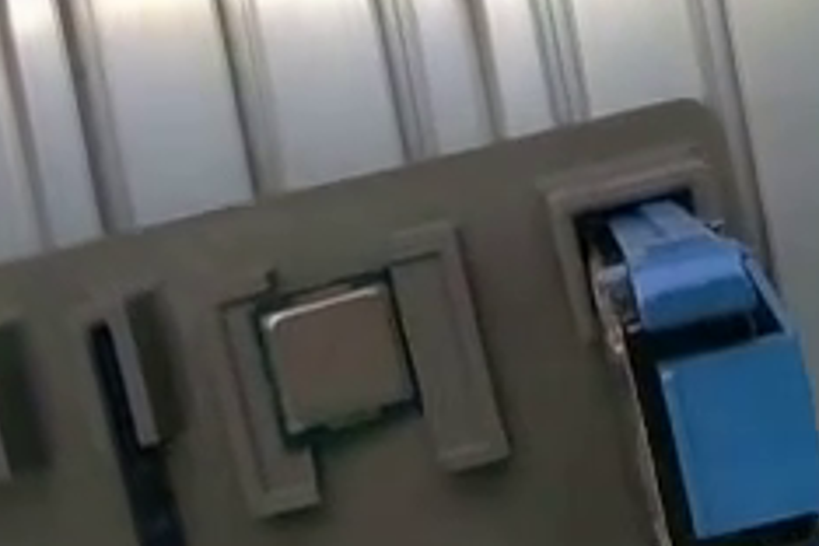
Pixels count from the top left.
If the camera's view of one object were obstructed by the other after lining them up, which would be doing the obstructing, the disk @ (x=712, y=393) or the processor chip @ (x=330, y=358)? -> the disk
Suppose one were moved onto the camera's line of sight to the other, both keeping their distances. Which of the disk @ (x=712, y=393) or the processor chip @ (x=330, y=358) would be blocked? -> the processor chip
Hauling the disk @ (x=712, y=393) over to the processor chip @ (x=330, y=358), which side of the disk @ (x=712, y=393) is the trailing side, left or right? -> right
Of the processor chip @ (x=330, y=358) and the disk @ (x=712, y=393), how many sit further right in the photo than the disk @ (x=712, y=393): none or one? -> none
